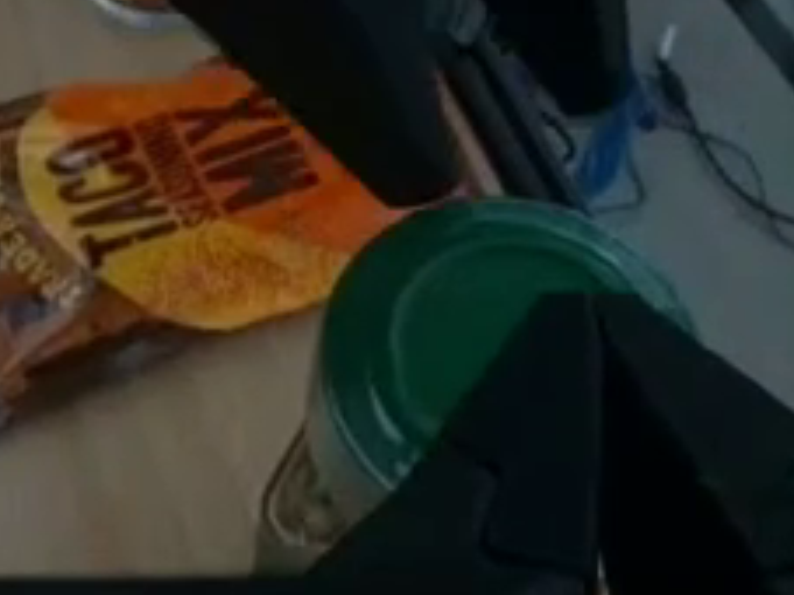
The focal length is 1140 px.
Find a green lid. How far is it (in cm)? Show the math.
Pixel: (445, 281)
Endpoints: (320, 394), (610, 239)
Apparent size = √((610 - 320)² + (394 - 239)²) = 329 px
Real size ≈ 3.9 cm
Distance from the camera = focal length × real size / apparent size = 1140 × 3.9 / 329 = 13.5 cm
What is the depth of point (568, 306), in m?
0.100
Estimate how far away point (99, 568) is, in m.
0.204
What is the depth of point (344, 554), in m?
0.060
